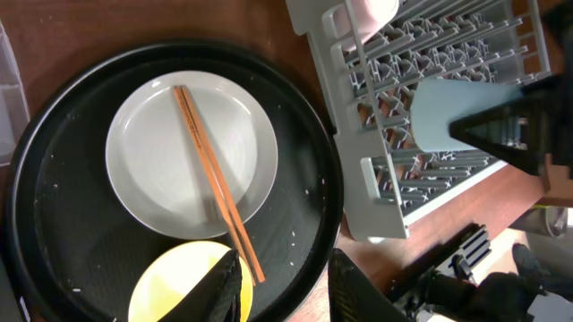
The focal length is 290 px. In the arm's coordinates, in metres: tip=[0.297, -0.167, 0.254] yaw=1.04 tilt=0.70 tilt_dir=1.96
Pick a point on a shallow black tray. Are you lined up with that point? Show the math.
Shallow black tray: at (78, 245)
Going straight down, the gripper lands at: (180, 208)
Error right in the image ≈ -0.094 m
Error up in the image ≈ -0.035 m
Image right, in the arm's axes = (cos(yaw), sin(yaw)) = (cos(1.04), sin(1.04)) = (0.506, 0.862)
Image up, in the arm's axes = (-sin(yaw), cos(yaw)) = (-0.862, 0.506)
Move = error right × image right + error up × image up = -0.094 × (0.506, 0.862) + (-0.035) × (-0.862, 0.506) = (-0.017, -0.099) m
Target = tip + move = (0.297, -0.167) + (-0.017, -0.099) = (0.280, -0.266) m
Length of the move = √((-0.017)² + (-0.099)²) = 0.100 m
Lined up (within 0.02 m)? 0.100 ≥ 0.02, so no
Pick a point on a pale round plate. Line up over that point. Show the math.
Pale round plate: at (156, 173)
Going straight down, the gripper lands at: (180, 208)
Error right in the image ≈ -0.026 m
Error up in the image ≈ 0.039 m
Image right, in the arm's axes = (cos(yaw), sin(yaw)) = (cos(1.04), sin(1.04)) = (0.506, 0.862)
Image up, in the arm's axes = (-sin(yaw), cos(yaw)) = (-0.862, 0.506)
Move = error right × image right + error up × image up = -0.026 × (0.506, 0.862) + 0.039 × (-0.862, 0.506) = (-0.047, -0.003) m
Target = tip + move = (0.297, -0.167) + (-0.047, -0.003) = (0.250, -0.170) m
Length of the move = √((-0.047)² + (-0.003)²) = 0.047 m
Lined up to begin with (within 0.02 m)? 0.047 ≥ 0.02, so no
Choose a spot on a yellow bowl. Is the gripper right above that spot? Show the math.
Yellow bowl: at (177, 269)
Going straight down, the gripper lands at: (180, 208)
Error right in the image ≈ -0.002 m
Error up in the image ≈ -0.063 m
Image right, in the arm's axes = (cos(yaw), sin(yaw)) = (cos(1.04), sin(1.04)) = (0.506, 0.862)
Image up, in the arm's axes = (-sin(yaw), cos(yaw)) = (-0.862, 0.506)
Move = error right × image right + error up × image up = -0.002 × (0.506, 0.862) + (-0.063) × (-0.862, 0.506) = (0.053, -0.034) m
Target = tip + move = (0.297, -0.167) + (0.053, -0.034) = (0.350, -0.201) m
Length of the move = √(0.053² + (-0.034)²) = 0.063 m
Lined up (within 0.02 m)? 0.063 ≥ 0.02, so no
